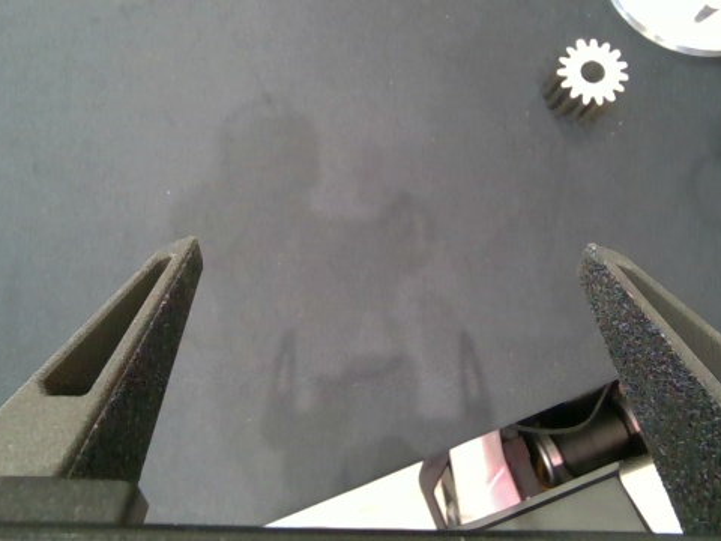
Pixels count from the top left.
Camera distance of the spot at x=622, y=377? It's about 10.6 cm away.
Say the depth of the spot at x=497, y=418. It's roughly 29.7 cm from the lens.
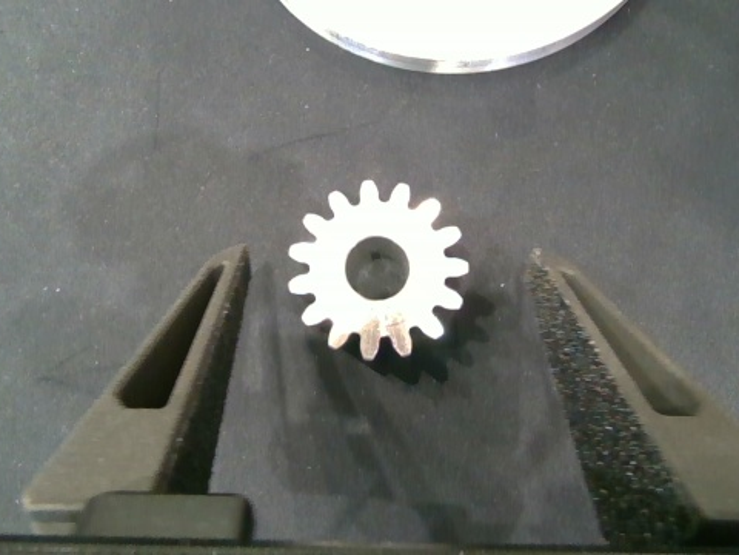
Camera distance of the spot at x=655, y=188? It's about 14.7 cm away.
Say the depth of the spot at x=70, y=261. It's roughly 14.2 cm from the lens.
